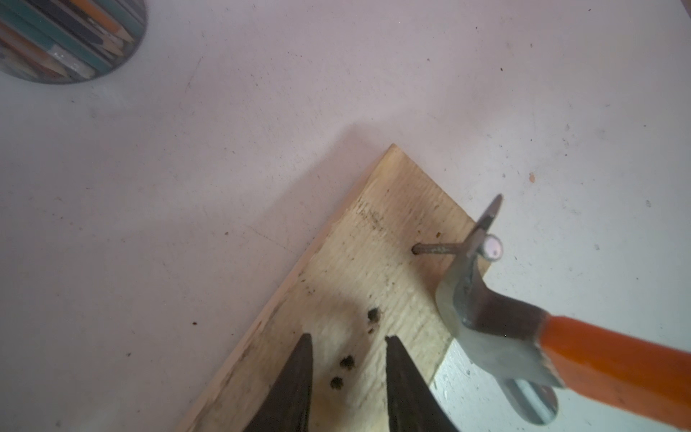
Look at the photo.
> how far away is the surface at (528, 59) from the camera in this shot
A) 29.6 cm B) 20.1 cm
B
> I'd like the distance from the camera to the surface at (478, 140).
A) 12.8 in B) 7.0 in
B
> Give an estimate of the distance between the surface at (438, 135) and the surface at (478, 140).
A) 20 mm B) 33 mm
B
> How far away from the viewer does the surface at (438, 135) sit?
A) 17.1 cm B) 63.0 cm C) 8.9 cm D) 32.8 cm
A
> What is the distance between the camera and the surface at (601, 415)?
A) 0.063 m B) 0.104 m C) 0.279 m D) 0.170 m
D
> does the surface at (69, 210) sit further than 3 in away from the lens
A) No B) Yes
B
